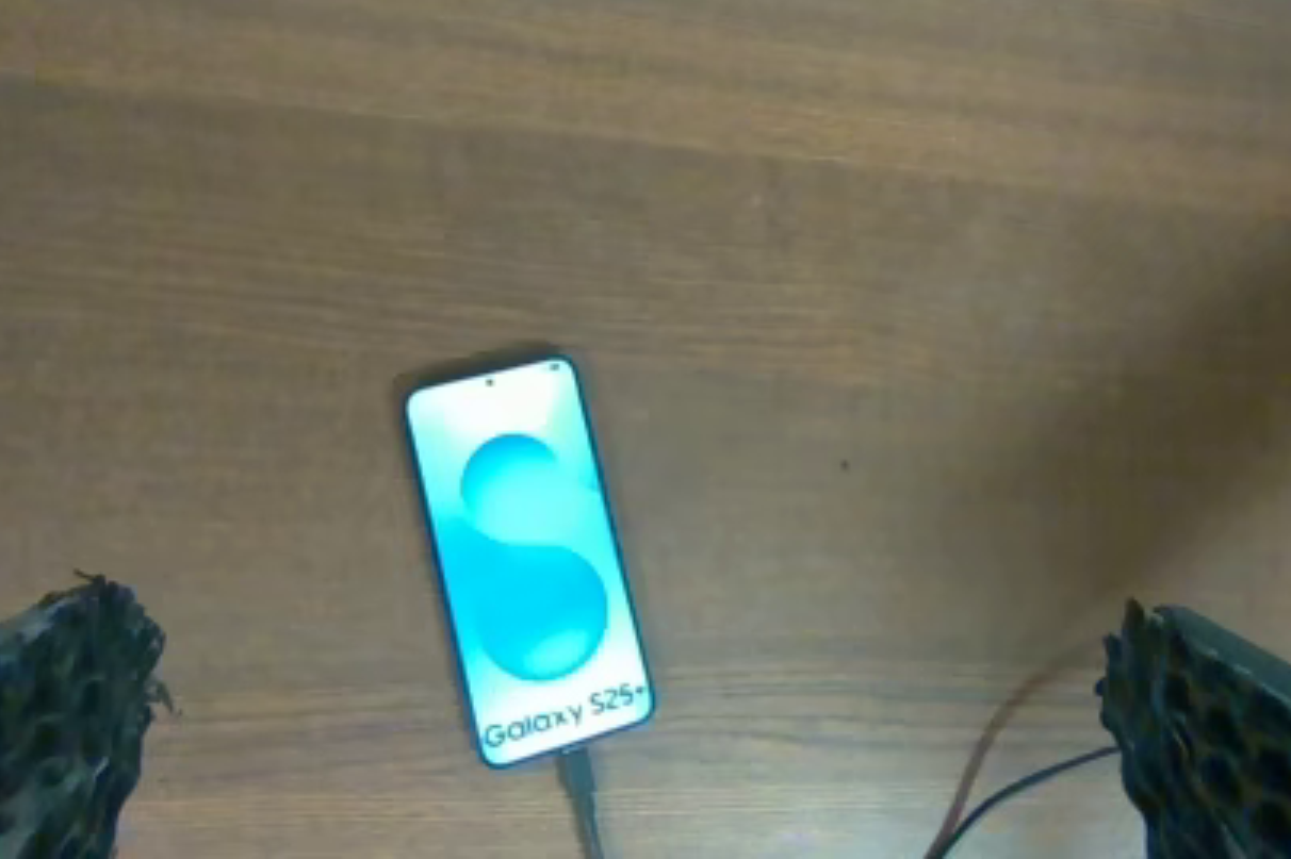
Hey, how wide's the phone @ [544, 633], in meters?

0.074 m

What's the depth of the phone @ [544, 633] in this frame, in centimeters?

43.1 cm

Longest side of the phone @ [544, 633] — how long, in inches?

6.3 in

